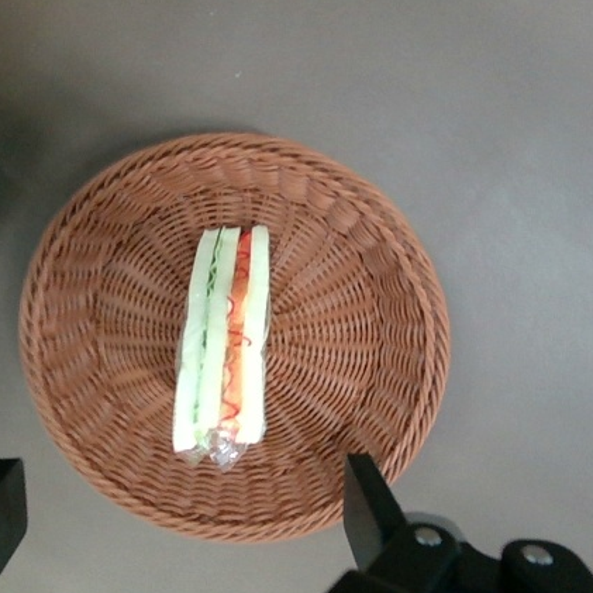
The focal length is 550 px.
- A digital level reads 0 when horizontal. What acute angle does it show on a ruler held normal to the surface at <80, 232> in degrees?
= 28
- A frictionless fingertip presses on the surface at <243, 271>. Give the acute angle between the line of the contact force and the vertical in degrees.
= 50
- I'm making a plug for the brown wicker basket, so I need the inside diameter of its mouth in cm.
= 27.4
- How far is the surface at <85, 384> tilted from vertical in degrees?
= 28
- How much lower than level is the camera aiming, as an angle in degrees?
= 75
